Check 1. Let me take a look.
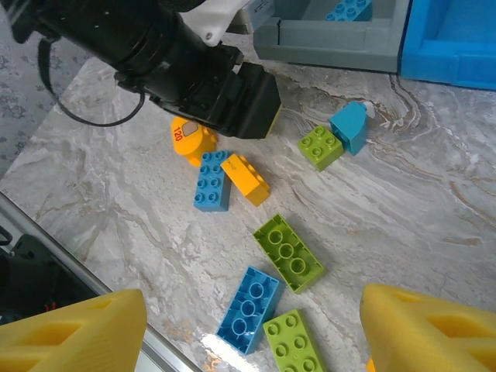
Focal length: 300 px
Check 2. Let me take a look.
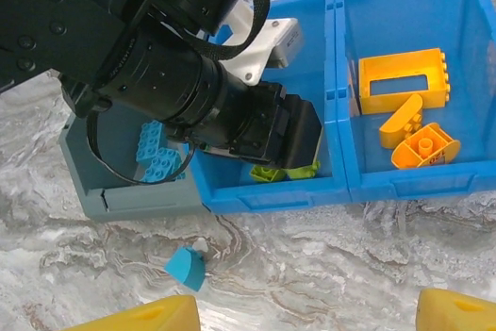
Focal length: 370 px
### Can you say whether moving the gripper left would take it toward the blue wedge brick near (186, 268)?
yes

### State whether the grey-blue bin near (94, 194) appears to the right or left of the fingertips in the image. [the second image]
left

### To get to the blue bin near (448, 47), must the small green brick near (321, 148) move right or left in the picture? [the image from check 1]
right

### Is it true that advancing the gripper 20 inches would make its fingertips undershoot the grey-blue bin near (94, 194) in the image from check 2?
no

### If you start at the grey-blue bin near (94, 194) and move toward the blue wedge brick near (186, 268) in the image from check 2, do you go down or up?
down

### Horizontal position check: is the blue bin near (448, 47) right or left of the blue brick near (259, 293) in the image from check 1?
right

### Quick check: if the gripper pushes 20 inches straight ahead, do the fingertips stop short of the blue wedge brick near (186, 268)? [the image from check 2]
no

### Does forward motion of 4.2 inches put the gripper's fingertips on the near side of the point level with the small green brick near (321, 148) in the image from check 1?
yes

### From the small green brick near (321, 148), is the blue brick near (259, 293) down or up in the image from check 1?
down

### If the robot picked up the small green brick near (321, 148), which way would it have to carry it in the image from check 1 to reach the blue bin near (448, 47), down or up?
up

